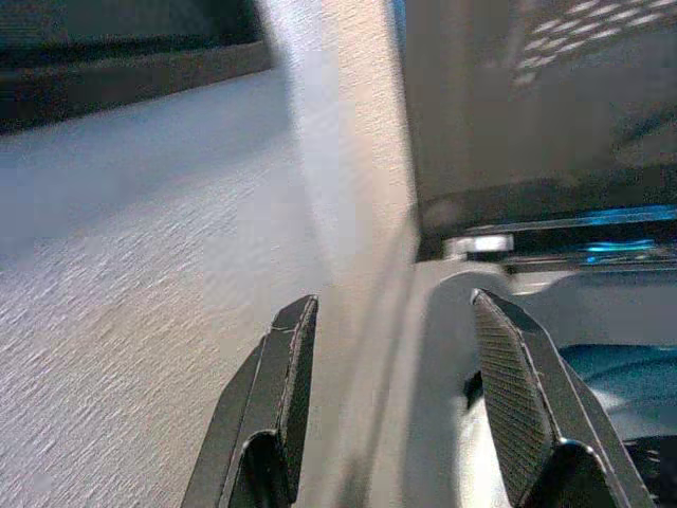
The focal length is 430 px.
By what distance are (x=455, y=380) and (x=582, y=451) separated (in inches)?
8.43

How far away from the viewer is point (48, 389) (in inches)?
7.75

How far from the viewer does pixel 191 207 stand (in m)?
0.30

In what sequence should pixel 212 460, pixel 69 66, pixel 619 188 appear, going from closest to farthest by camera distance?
1. pixel 212 460
2. pixel 69 66
3. pixel 619 188

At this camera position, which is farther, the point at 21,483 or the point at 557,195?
the point at 557,195

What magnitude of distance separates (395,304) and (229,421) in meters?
0.22

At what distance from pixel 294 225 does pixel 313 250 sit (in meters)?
0.06

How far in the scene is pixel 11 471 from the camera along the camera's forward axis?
0.18m

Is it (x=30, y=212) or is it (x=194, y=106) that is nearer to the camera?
(x=30, y=212)

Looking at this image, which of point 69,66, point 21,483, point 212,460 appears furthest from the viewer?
point 69,66

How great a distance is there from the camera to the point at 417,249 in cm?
32.8

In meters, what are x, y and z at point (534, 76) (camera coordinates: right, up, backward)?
(0.123, 0.113, -0.275)

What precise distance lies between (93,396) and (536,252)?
0.970 feet

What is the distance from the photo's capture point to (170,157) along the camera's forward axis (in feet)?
0.92

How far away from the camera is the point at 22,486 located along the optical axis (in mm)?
185

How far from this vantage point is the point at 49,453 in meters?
0.20

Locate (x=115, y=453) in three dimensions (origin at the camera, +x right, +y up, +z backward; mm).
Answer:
(-123, -108, -229)

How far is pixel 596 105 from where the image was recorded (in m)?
0.28

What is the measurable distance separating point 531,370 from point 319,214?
471 mm

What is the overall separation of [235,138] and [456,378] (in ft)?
0.83

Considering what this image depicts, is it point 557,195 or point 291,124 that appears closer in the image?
point 557,195

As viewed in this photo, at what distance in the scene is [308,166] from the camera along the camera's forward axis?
509 mm

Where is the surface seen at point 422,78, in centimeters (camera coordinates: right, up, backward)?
(5.3, 11.6, -28.6)
